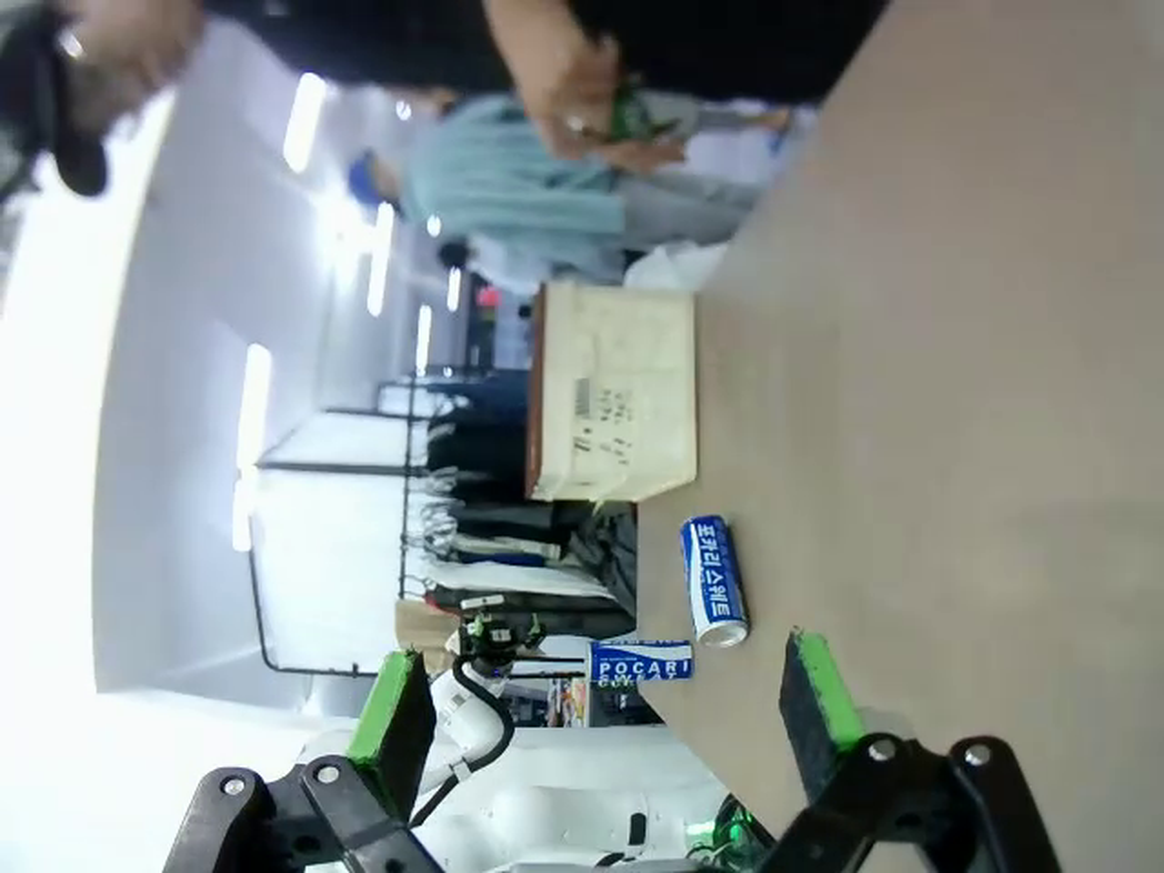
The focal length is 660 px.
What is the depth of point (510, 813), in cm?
87.1
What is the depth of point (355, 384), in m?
4.382
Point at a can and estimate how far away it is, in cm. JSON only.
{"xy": [710, 555], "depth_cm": 65.3}
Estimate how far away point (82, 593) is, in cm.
178.3
